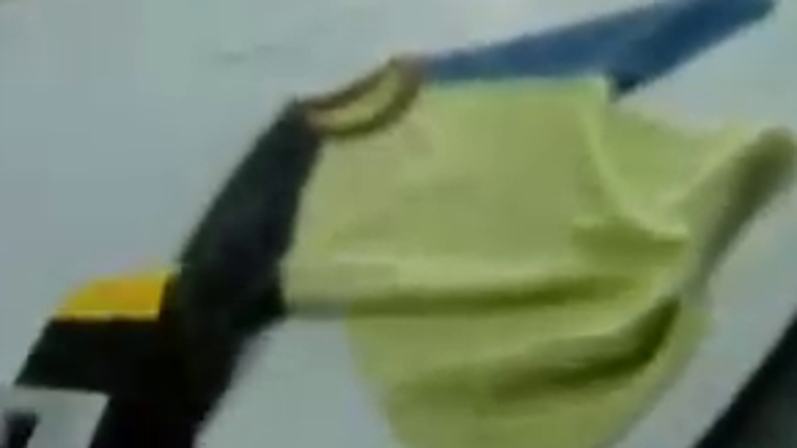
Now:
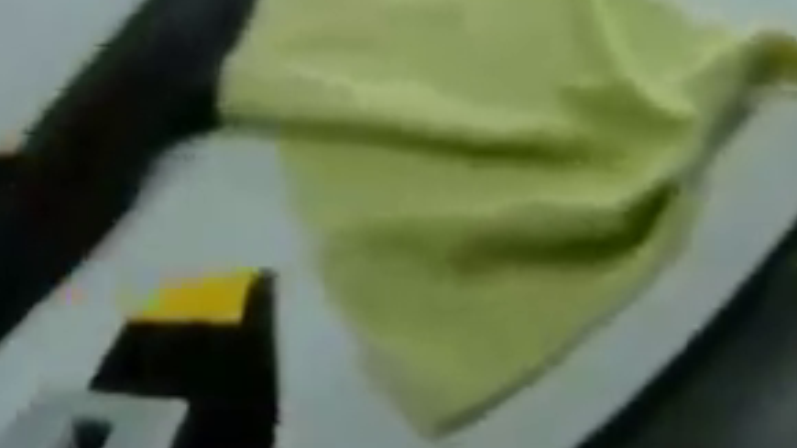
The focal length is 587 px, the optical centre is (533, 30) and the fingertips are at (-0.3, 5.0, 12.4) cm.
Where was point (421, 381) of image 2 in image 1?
out of view
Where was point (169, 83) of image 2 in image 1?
[239, 285]
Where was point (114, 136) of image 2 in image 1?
[200, 334]
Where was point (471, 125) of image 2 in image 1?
[495, 279]
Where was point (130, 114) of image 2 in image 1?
[211, 315]
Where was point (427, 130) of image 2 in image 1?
[460, 291]
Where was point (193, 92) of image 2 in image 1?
[260, 290]
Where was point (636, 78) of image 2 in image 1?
[632, 211]
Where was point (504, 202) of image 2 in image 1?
[530, 341]
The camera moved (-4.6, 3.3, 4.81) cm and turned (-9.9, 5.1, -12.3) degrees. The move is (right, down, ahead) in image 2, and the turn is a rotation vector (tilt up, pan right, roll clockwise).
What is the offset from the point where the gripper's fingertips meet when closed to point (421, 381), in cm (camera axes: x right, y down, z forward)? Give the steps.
In image 1: out of view, so can't triangulate
Depth by eye: about 19.4 cm
Right of the camera: about -4.3 cm
Down from the camera: about 13.6 cm
From the fingertips = (right, down, depth) - fingertips = (-4.3, 13.6, 19.4) - (-0.3, 5.0, 12.4) = (-4.0, 8.6, 7.0) cm
Between the fingers? no
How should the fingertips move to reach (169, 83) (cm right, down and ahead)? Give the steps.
In image 1: (239, 285)
Lens distortion: too large to triangulate
Depth by eye: about 26.9 cm
Right of the camera: about -19.5 cm
Down from the camera: about 2.9 cm
From the fingertips = (right, down, depth) - fingertips = (-19.5, 2.9, 26.9) - (-0.3, 5.0, 12.4) = (-19.2, -2.1, 14.5) cm
Between the fingers? no
